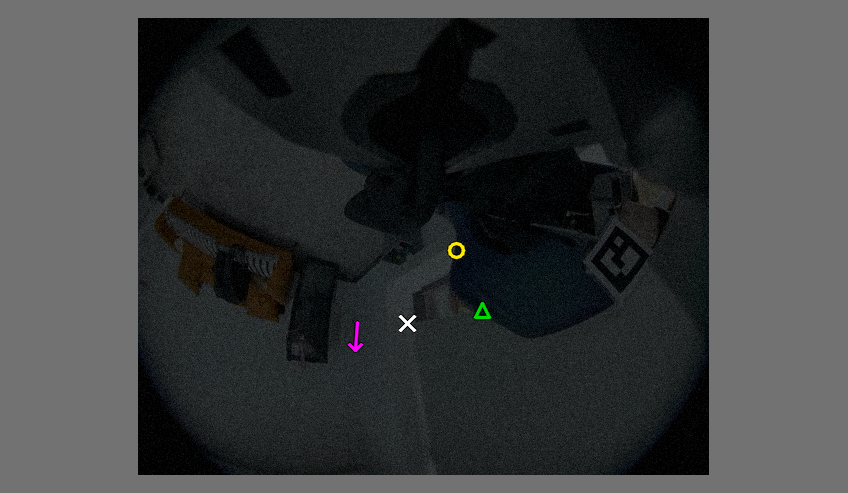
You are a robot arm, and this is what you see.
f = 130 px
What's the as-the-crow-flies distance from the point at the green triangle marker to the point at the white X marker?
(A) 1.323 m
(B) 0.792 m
B

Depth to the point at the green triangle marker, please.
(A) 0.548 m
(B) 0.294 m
B

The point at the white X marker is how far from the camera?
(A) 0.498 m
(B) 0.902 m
B

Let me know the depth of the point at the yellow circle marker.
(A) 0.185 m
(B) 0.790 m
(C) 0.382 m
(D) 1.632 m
C

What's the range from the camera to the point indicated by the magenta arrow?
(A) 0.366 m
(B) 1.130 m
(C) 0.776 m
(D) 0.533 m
B

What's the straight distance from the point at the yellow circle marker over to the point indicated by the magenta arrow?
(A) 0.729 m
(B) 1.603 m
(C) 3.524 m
B

